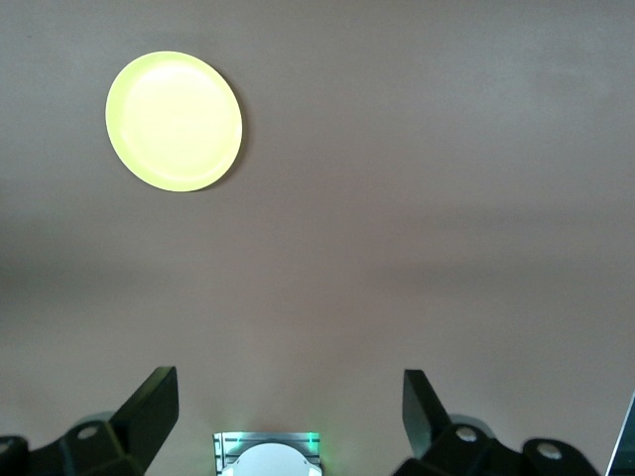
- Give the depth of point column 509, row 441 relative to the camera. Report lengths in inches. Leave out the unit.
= 29
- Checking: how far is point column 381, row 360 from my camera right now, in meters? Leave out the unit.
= 0.67
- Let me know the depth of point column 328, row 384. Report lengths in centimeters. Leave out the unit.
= 68
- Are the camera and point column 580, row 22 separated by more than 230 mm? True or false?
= true
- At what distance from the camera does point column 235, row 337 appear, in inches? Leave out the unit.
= 25
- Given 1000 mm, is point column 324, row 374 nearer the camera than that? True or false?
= true
